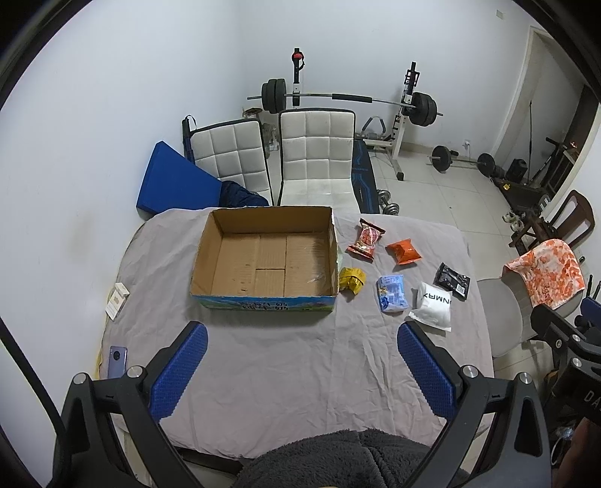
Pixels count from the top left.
**Compute the depth of pixel (155, 82) in camera coordinates. (Unit: inches) Reply in plain English.**
Judging by eye, pixel (155, 82) is 23.2 inches from the camera.

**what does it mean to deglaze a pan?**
loosening browned bits with liquid

**How far back from the lens is pixel (373, 204)? (Unit: inches) Reply in plain English.**
The camera sees pixel (373, 204) at a depth of 62.6 inches.

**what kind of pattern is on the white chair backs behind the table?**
grid of padded squares

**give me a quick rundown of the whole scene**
A table covered with a grey cloth has an open cardboard box and a handful of small colourful packets beside it. Two black gripper arms with blue pads reach in from the bottom edge. Behind the table are padded chairs, a barbell on a rack and more weights on the tiled floor.

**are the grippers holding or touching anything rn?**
No, both grippers look empty and aren't holding anything.

**The red pack at (366, 240) from the white pack at (432, 307), distance? (Unit: inches) Reply in plain English.**
Measured point to point, the red pack at (366, 240) and the white pack at (432, 307) are 10.2 inches apart.

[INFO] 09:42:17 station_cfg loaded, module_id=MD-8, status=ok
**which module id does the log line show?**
MD-8

**Find the real distance, not the image one, between the light blue pack at (393, 293) and pixel (373, 204). (Unit: inches) Reply in plain English.**
The distance separating the light blue pack at (393, 293) and pixel (373, 204) is roughly 46.4 inches.

